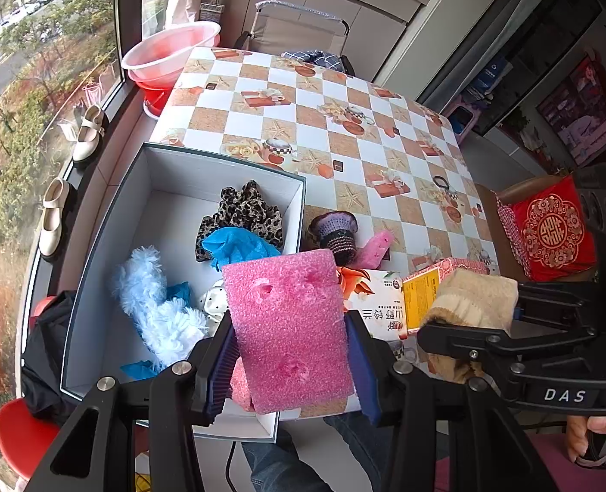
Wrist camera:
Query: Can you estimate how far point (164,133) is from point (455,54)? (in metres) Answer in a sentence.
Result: The Euclidean distance from point (455,54) to point (164,133) measures 1.619 m.
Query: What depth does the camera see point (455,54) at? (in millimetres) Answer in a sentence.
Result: The depth of point (455,54) is 1046 mm.
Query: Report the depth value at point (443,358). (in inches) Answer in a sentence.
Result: From the lens, point (443,358) is about 5.2 in away.
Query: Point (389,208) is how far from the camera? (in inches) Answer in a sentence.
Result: In camera coordinates, point (389,208) has a depth of 18.5 in.
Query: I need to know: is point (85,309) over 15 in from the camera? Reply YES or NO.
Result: NO.
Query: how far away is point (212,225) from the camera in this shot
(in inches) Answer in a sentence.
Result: From the lens, point (212,225) is about 12.8 in away.
